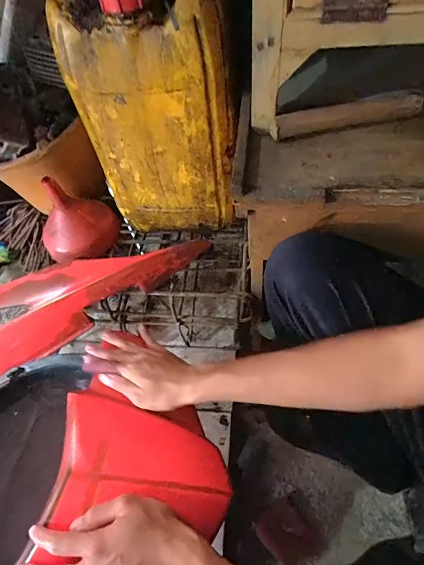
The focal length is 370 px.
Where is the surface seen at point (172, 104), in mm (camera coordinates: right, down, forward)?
(-51, -234, 485)

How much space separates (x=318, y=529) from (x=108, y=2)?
0.83 m

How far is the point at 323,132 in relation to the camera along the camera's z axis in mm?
467

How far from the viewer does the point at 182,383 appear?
45.3 centimetres

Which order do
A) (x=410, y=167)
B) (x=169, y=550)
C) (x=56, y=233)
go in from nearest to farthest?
1. (x=169, y=550)
2. (x=410, y=167)
3. (x=56, y=233)

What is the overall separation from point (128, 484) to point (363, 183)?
0.43m

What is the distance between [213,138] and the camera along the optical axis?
53.3cm

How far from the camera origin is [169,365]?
477mm

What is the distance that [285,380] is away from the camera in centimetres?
40.5

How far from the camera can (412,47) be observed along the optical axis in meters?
0.40

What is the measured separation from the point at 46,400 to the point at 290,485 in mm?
461

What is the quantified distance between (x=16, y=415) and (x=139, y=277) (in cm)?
26.7

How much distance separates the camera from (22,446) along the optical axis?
0.51 m

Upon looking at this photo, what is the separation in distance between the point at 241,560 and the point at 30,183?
771 millimetres

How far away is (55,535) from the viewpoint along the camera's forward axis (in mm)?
376

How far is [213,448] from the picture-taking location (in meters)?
0.46

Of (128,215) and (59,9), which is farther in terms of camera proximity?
(128,215)

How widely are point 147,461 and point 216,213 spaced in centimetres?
41.5

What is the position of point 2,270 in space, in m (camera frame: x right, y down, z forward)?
(-0.538, -0.032, 0.952)

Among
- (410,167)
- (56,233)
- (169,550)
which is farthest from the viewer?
(56,233)

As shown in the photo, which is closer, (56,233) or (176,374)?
(176,374)

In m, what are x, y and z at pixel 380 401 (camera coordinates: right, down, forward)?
(0.166, 0.117, 0.365)

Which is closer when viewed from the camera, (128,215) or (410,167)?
(410,167)
